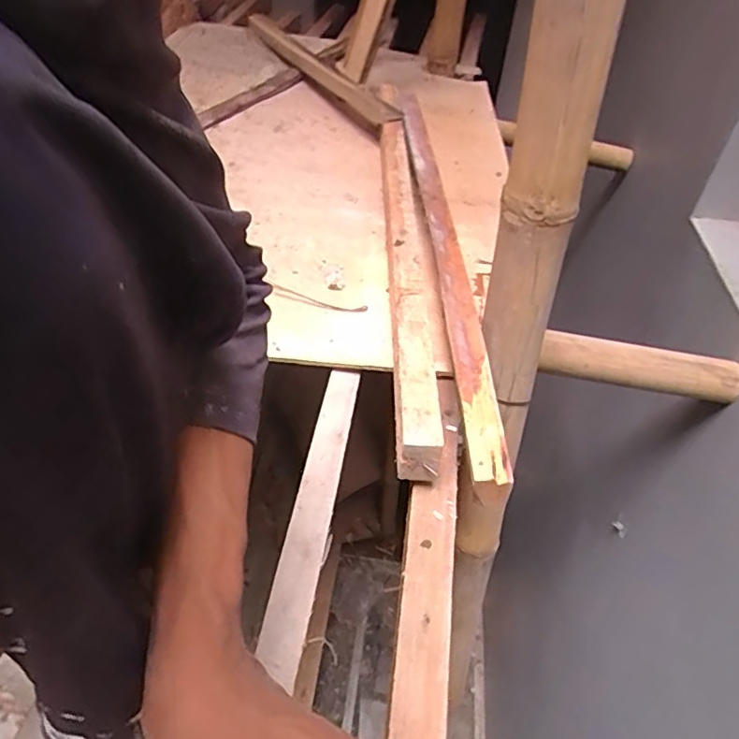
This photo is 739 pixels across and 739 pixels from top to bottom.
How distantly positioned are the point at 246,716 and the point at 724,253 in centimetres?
118.7

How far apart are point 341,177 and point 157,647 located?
0.893 meters

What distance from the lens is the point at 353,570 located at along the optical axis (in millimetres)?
2705

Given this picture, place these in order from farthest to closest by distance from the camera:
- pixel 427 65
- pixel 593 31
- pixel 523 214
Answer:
pixel 427 65
pixel 523 214
pixel 593 31

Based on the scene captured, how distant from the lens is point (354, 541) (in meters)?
2.831

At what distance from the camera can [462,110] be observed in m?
1.313

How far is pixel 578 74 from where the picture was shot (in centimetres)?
48.1

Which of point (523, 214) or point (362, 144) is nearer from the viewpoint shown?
point (523, 214)

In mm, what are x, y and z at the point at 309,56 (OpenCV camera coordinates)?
(-132, -685, 1267)

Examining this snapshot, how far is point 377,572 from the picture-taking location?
272.3 cm

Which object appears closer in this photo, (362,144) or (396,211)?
(396,211)

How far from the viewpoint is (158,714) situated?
0.211 meters

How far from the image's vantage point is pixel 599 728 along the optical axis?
124.7 centimetres

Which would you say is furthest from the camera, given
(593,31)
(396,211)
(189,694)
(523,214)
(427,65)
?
(427,65)

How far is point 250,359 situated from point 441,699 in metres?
0.304

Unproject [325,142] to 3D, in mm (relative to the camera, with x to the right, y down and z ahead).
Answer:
(-84, -429, 1095)

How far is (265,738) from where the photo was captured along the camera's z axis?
20.5 centimetres

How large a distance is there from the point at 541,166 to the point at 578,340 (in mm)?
391

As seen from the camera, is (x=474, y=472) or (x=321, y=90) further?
(x=321, y=90)

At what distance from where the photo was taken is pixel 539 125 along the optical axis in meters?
0.519

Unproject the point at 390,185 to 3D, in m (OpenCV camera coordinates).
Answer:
(0.032, -0.278, 0.875)

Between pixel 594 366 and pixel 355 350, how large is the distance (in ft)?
1.264

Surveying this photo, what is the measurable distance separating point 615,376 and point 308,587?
1.913 feet
